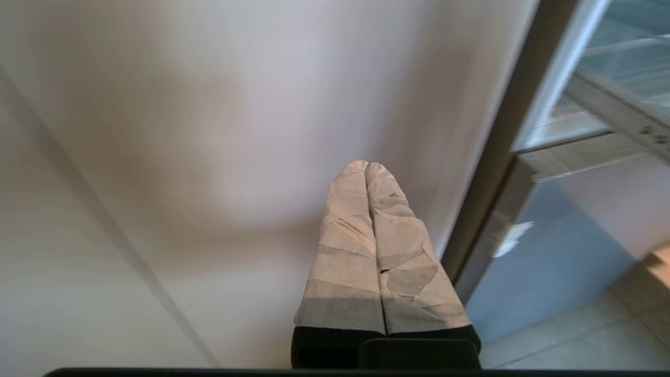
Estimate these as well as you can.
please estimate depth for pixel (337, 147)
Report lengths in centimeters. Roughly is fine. About 43 centimeters
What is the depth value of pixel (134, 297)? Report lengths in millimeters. About 518 millimeters
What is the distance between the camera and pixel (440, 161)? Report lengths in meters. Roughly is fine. About 0.52 meters
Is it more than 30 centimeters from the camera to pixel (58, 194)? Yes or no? Yes
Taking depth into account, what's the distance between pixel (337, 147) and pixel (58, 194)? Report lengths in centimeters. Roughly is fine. About 31 centimeters
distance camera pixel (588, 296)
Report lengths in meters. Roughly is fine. About 1.12 meters
